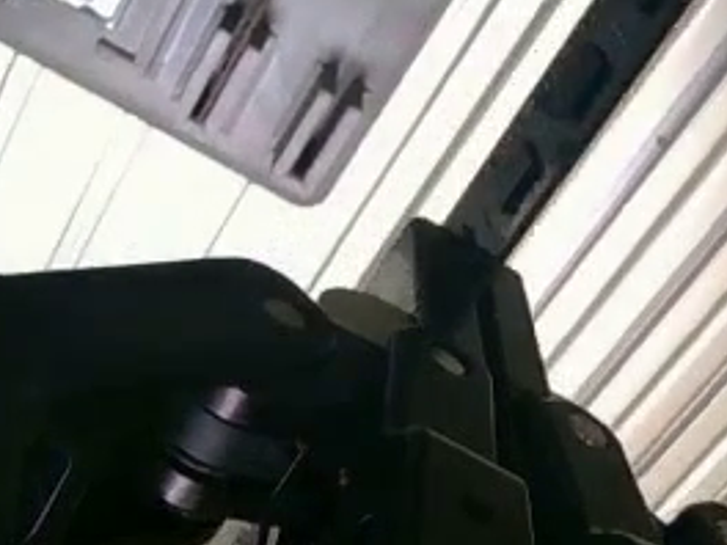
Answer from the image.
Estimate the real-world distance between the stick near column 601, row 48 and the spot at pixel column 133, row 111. 25.0 cm
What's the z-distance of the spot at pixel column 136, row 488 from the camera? 10.4 cm
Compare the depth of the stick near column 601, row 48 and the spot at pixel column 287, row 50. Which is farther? the spot at pixel column 287, row 50
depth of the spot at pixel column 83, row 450 9.5 cm
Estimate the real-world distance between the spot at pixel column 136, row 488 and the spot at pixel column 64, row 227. 30.4 cm
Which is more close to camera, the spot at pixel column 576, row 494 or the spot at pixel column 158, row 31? the spot at pixel column 576, row 494
